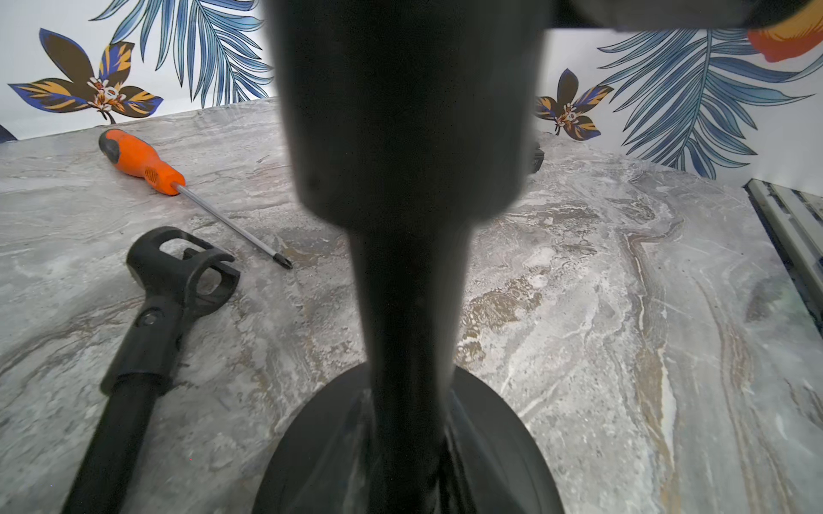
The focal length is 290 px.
1. With pixel x increasing to the right, is the stand pole at pixel <120, 413>'s x-coordinate minus the image centre's x negative or positive?
negative
2. Reading the picture upward from its lower edge, which comes last, the microphone clip at pixel <183, 268> or the stand pole at pixel <120, 413>?
the microphone clip
3. If the camera faces along -z, as in OpenGL, which would have the larger z coordinate, the microphone clip at pixel <183, 268> or the orange screwdriver at pixel <142, 162>?
the microphone clip
4. Discarding the one that sits higher in the picture, which of the microphone clip at pixel <183, 268> or the orange screwdriver at pixel <142, 162> is kept?
the microphone clip
5. If the two objects were slid sideways until they lined up along the camera's line of sight, which would be blocked from view, the orange screwdriver at pixel <142, 162> or the microphone clip at pixel <183, 268>?
the orange screwdriver
